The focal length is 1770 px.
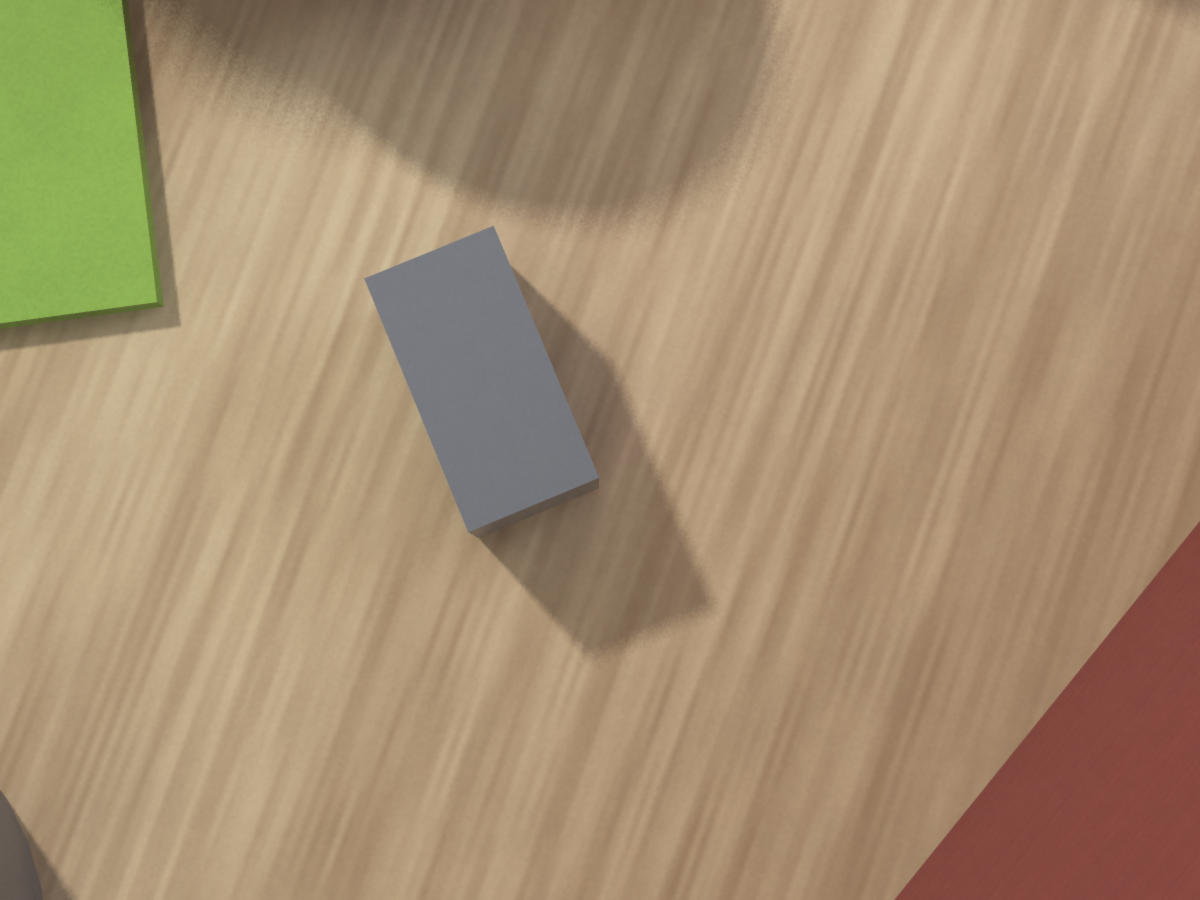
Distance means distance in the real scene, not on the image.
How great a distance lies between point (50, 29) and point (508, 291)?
0.091m

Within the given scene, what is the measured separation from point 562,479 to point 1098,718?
85mm

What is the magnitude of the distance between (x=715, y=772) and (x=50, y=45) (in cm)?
15.9

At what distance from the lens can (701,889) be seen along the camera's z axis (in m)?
0.280

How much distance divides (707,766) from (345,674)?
5.9cm

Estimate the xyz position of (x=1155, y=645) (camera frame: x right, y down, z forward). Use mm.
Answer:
(80, 28, 256)

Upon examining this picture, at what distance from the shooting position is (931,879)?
0.884ft

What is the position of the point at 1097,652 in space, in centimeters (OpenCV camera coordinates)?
(7.9, 3.2, 28.1)

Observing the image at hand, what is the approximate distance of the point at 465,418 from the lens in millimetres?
262

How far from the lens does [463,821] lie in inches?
11.04

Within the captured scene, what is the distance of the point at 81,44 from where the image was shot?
0.941 ft

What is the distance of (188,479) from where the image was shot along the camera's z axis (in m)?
0.285

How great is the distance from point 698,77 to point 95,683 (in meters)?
0.138

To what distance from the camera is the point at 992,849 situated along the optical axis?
0.831 ft

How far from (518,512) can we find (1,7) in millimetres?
120

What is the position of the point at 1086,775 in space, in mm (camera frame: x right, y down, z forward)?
(66, 44, 240)

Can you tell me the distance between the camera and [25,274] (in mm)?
284

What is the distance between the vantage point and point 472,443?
26.2cm
